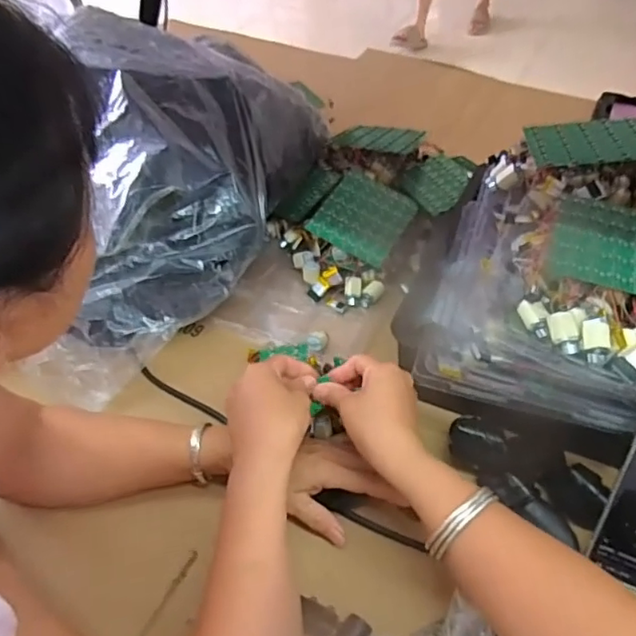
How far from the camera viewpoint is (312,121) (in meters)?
0.811

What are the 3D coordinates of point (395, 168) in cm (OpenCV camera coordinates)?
(11.1, -20.9, 81.4)

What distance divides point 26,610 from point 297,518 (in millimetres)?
214

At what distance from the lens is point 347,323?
2.332 ft

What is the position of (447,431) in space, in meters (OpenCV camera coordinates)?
(0.135, 0.118, 0.587)

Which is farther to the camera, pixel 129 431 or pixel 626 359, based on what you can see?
pixel 129 431

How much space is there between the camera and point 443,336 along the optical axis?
515 millimetres

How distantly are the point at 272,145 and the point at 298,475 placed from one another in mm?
422

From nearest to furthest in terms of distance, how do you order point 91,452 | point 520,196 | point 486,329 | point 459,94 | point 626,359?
point 626,359, point 486,329, point 91,452, point 520,196, point 459,94

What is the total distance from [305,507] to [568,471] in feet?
0.851

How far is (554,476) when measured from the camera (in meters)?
0.540

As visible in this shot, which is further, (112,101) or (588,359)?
(112,101)

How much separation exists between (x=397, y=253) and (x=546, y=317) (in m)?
0.297

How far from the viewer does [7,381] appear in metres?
0.604

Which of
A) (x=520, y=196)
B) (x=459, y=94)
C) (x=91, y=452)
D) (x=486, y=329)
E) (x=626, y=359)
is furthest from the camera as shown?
(x=459, y=94)

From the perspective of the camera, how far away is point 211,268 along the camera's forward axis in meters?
0.664

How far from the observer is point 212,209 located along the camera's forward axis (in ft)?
2.248

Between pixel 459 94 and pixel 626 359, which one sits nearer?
pixel 626 359

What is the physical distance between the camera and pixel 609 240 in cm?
49.1

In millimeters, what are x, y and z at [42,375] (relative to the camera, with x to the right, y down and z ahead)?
(-289, 61, 631)

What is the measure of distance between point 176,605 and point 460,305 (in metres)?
0.366

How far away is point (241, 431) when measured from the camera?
1.505 feet

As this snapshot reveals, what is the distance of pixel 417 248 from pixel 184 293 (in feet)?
0.960
